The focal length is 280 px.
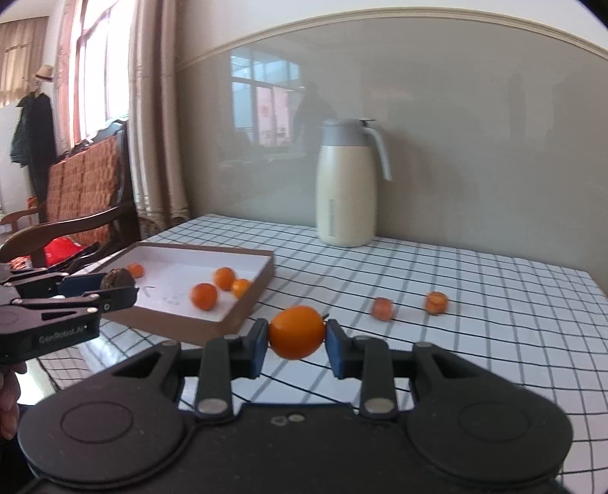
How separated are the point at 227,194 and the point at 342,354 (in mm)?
836

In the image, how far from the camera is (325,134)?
55.1 cm

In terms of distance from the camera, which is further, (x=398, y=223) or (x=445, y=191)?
(x=398, y=223)

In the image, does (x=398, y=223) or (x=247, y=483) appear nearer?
(x=247, y=483)

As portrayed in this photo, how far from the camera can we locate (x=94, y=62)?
1221mm

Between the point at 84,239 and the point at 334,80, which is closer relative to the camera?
the point at 334,80

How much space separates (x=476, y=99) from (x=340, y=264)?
1.530 feet

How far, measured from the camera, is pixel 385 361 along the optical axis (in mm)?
78

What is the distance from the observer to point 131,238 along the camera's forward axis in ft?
3.131

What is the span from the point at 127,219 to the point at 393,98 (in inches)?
37.81

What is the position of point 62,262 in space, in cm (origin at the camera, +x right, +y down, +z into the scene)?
(-90.1, 1.3, 81.5)

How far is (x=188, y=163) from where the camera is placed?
90.2cm

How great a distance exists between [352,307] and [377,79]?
503mm

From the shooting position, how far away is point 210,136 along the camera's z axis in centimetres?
81.6

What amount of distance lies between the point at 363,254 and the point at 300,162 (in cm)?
30.1

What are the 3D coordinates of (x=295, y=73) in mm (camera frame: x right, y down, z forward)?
(-4, -472, 615)

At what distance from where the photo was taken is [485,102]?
43.1 centimetres

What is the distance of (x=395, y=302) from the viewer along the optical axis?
411 mm

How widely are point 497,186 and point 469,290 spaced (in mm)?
264

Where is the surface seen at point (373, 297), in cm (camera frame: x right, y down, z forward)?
(11.8, 6.0, 42.6)

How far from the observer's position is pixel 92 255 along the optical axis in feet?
2.836

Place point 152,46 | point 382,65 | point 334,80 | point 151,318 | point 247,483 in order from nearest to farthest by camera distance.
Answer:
point 247,483 < point 151,318 < point 382,65 < point 334,80 < point 152,46

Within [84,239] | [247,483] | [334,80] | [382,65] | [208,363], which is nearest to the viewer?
[247,483]
